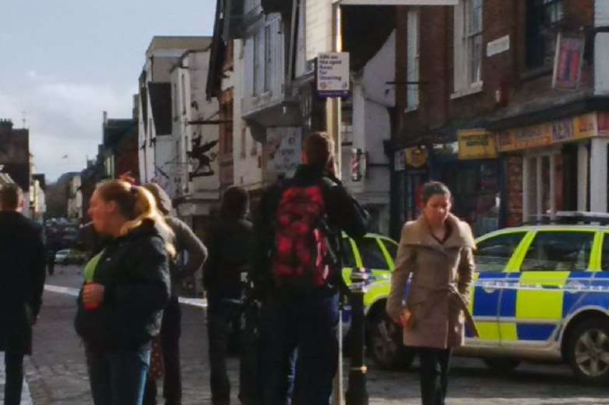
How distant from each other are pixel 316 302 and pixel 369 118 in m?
26.3

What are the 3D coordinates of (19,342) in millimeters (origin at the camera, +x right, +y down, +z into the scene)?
(-2001, 985, 11703)

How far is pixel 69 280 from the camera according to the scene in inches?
2460

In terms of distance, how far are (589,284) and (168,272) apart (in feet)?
27.2

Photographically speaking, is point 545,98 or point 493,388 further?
point 545,98

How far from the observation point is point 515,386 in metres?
15.8

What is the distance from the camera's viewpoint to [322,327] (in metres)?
9.48

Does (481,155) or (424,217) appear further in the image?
(481,155)

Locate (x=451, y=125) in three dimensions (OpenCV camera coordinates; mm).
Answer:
(2669, -1394, 30265)

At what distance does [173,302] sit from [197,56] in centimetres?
5730

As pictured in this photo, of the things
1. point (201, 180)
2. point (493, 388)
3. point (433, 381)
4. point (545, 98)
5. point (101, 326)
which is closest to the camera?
point (101, 326)

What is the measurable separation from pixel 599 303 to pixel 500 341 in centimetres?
129

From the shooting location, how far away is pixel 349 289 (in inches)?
390

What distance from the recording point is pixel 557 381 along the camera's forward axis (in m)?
16.4

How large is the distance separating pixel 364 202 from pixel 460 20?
23.3 ft

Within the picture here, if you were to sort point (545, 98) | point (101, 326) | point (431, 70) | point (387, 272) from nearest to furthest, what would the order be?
point (101, 326) → point (387, 272) → point (545, 98) → point (431, 70)

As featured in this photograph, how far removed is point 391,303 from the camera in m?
10.8

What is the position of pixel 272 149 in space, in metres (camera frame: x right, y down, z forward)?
(-0.84, -1.40, 44.22)

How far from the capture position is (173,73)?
74692 mm

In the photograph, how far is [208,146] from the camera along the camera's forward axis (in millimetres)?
62367

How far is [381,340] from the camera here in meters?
17.9

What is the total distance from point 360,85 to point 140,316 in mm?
28009

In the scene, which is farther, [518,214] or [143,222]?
[518,214]
